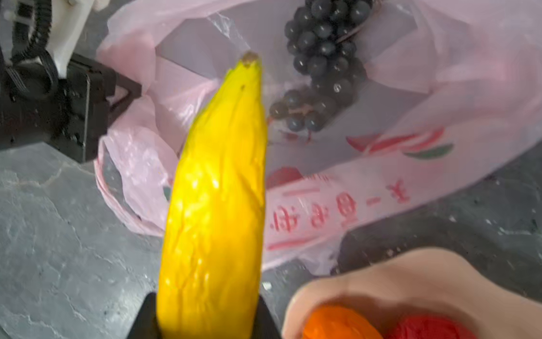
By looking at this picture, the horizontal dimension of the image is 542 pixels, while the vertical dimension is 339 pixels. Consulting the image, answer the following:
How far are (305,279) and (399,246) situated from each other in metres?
0.09

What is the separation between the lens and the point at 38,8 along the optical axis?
0.563ft

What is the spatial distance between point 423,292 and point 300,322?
0.10 m

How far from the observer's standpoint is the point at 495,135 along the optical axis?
0.839 ft

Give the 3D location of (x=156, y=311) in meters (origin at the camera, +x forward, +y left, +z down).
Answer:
(0.085, 0.030, 0.034)

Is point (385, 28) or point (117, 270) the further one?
point (385, 28)

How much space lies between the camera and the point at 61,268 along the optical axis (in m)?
0.33

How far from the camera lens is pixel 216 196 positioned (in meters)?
0.08

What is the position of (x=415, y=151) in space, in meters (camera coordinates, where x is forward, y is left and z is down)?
(0.252, -0.097, -0.014)

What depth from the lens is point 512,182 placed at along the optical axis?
33.2 centimetres

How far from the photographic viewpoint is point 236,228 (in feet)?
0.26

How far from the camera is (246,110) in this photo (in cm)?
8.2

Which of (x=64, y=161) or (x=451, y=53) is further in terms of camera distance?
(x=64, y=161)

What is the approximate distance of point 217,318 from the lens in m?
0.08

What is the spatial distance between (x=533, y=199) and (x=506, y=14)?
0.540 ft

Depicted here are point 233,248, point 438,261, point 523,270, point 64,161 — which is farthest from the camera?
point 64,161

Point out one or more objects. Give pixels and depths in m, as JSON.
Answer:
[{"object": "yellow banana", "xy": [214, 210], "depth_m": 0.078}, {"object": "pink plastic bag", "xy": [466, 44], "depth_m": 0.263}]

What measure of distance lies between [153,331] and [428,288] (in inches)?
10.01
